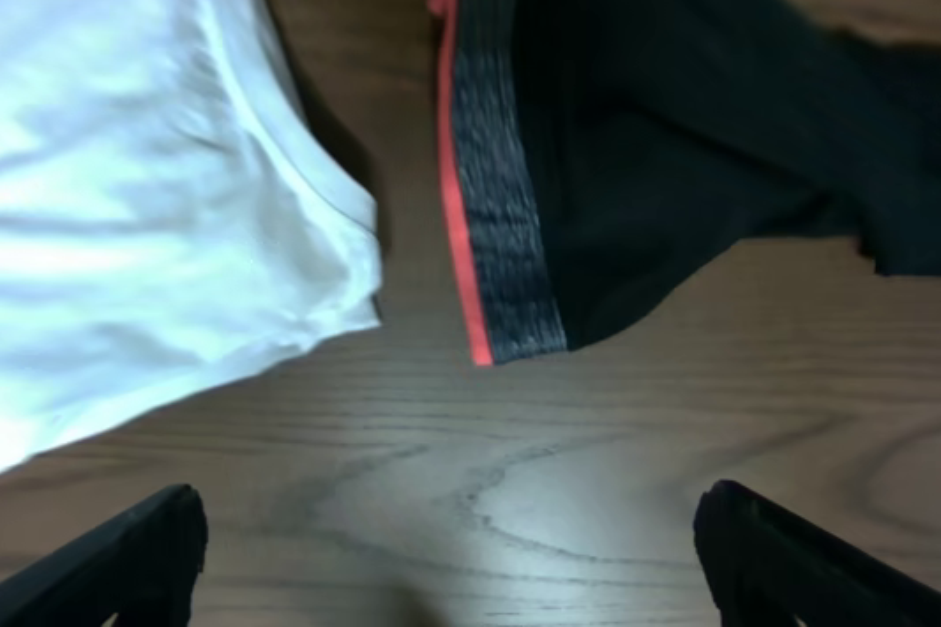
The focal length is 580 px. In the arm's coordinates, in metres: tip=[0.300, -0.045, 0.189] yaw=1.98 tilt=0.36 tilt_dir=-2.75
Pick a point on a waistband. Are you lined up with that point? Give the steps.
Waistband: at (491, 186)
Spot straight below the gripper: (446, 335)
Error right in the picture ~ 0.020 m
Error up in the picture ~ 0.074 m
Picture right, in the arm's axes = (cos(yaw), sin(yaw)) = (cos(1.98), sin(1.98)) = (-0.398, 0.917)
Picture up, in the arm's axes = (-sin(yaw), cos(yaw)) = (-0.917, -0.398)
Move = error right * picture right + error up * picture up = 0.020 * (-0.398, 0.917) + 0.074 * (-0.917, -0.398) = (-0.076, -0.011) m
Target = tip + move = (0.300, -0.045) + (-0.076, -0.011) = (0.224, -0.056) m
Distance to move = sqrt((-0.076)**2 + (-0.011)**2) = 0.077 m
Lined up (within 0.02 m)? 0.077 >= 0.02, so no
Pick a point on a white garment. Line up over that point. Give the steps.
White garment: at (78, 202)
Spot straight below the gripper: (446, 335)
Error right in the picture ~ -0.141 m
Error up in the picture ~ 0.061 m
Picture right, in the arm's axes = (cos(yaw), sin(yaw)) = (cos(1.98), sin(1.98)) = (-0.398, 0.917)
Picture up, in the arm's axes = (-sin(yaw), cos(yaw)) = (-0.917, -0.398)
Move = error right * picture right + error up * picture up = -0.141 * (-0.398, 0.917) + 0.061 * (-0.917, -0.398) = (0.000, -0.154) m
Target = tip + move = (0.300, -0.045) + (0.000, -0.154) = (0.300, -0.199) m
Distance to move = sqrt(0.000**2 + (-0.154)**2) = 0.154 m
Lined up before the move (within 0.02 m)? 0.154 >= 0.02, so no
